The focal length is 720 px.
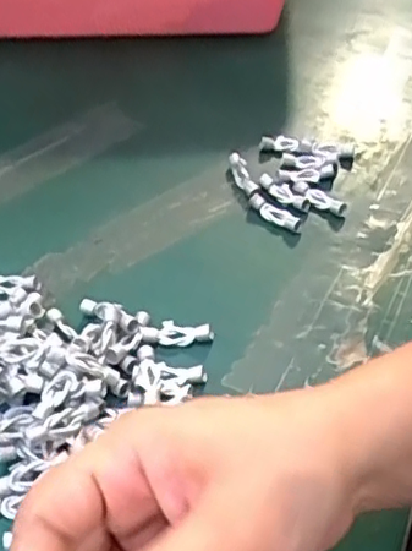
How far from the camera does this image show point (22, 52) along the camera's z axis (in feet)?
1.896

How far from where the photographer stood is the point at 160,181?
472 mm

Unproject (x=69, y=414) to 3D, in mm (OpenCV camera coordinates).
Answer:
(-64, 66, 336)

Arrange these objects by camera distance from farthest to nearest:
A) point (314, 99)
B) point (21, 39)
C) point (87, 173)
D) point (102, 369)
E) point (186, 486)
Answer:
point (21, 39), point (314, 99), point (87, 173), point (102, 369), point (186, 486)

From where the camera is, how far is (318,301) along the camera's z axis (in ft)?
1.301

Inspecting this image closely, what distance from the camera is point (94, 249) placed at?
0.433m

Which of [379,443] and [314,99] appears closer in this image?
[379,443]

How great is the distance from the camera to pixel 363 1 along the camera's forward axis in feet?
2.060

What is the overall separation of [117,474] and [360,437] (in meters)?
0.077

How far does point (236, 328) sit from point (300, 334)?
0.034 meters

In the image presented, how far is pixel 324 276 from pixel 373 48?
247 mm

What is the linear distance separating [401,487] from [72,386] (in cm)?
16.7

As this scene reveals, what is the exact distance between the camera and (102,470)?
0.703ft

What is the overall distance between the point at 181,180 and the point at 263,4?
0.171 meters

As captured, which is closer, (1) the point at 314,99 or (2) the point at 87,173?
(2) the point at 87,173

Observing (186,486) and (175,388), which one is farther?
(175,388)

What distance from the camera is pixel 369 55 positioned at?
559 millimetres

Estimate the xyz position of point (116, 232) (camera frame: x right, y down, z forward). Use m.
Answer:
(-0.054, -0.026, 0.442)

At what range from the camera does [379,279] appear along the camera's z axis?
406mm

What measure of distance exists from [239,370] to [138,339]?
0.181ft

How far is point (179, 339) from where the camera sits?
0.382 meters

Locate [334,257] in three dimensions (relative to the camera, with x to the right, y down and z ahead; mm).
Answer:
(76, -10, 422)

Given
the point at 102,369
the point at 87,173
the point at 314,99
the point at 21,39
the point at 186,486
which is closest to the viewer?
the point at 186,486
